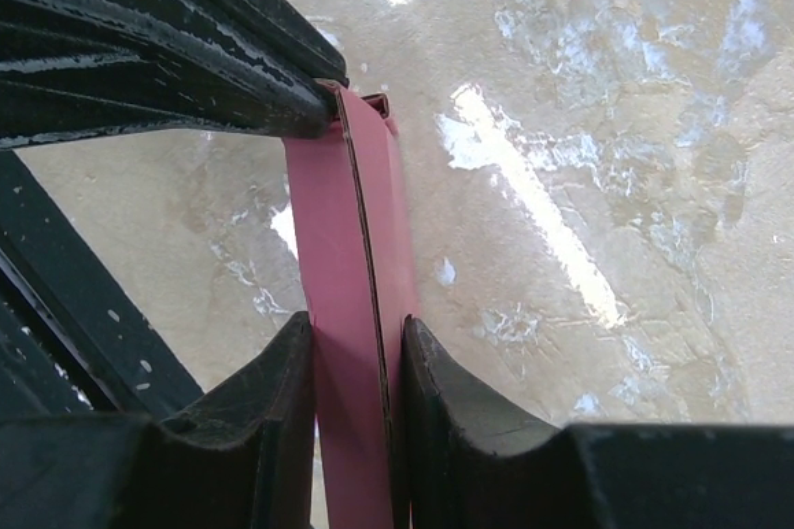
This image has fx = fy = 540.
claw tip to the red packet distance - 52 millimeters.
